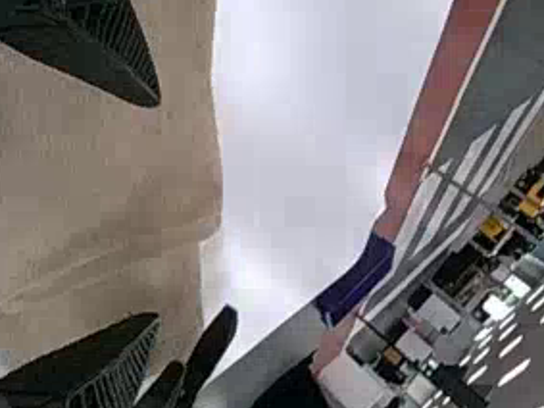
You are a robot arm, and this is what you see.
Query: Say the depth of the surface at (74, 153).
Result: That's 254 millimetres.
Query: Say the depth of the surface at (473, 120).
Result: That's 3828 millimetres.
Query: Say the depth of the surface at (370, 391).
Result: That's 5810 millimetres.
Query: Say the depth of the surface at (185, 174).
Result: That's 320 millimetres.
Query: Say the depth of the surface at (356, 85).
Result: That's 427 millimetres.
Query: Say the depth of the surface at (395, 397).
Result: That's 7442 millimetres.
